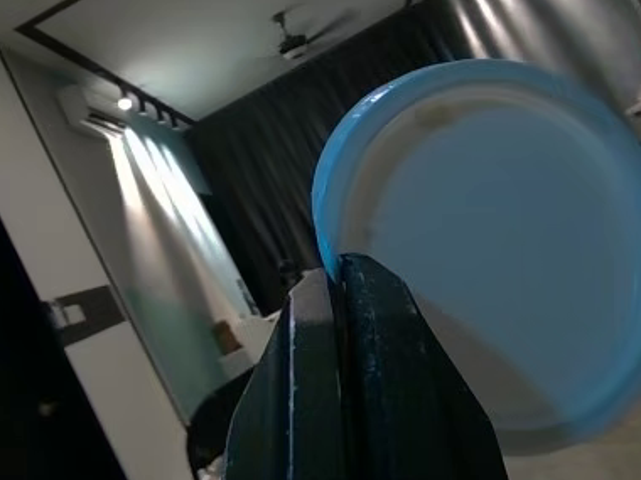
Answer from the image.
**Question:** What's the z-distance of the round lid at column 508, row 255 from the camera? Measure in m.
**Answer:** 0.132

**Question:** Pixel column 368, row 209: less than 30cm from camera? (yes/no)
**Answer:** yes

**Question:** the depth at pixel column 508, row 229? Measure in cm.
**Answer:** 13.2

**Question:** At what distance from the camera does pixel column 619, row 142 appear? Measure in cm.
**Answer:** 13.4

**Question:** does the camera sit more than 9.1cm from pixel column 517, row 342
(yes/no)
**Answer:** yes

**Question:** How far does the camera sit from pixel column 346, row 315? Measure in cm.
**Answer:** 9.4

